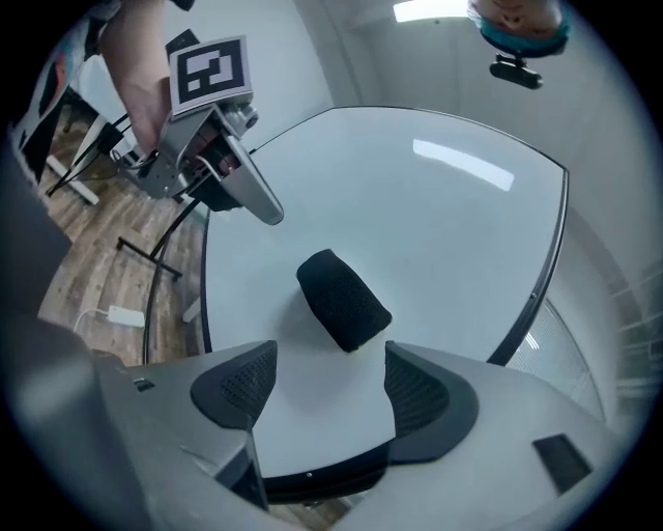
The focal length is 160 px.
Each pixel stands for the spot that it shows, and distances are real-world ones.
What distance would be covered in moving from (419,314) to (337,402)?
4.63 inches

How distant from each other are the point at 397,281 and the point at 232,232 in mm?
362

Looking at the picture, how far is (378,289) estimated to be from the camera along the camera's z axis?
164 millimetres

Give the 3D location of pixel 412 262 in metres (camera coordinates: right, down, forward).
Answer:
(0.091, -0.001, 0.164)

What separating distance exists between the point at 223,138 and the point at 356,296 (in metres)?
0.173

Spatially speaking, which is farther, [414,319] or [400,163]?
[400,163]

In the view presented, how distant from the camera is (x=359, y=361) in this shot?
13.6 centimetres

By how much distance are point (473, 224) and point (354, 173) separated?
0.736ft

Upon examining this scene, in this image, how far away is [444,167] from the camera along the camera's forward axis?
218 mm

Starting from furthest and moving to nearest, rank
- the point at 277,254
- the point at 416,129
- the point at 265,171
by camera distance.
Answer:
the point at 265,171, the point at 416,129, the point at 277,254

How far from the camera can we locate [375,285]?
167 mm

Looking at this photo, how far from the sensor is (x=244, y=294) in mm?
227

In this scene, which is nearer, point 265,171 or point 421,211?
point 421,211

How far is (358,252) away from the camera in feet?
0.636

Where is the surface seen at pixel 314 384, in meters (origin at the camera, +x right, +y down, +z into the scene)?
(-0.018, 0.123, 0.137)

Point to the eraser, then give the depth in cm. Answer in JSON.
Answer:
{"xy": [344, 301], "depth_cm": 13.6}

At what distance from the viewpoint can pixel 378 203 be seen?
222mm

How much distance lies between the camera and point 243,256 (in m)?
0.271
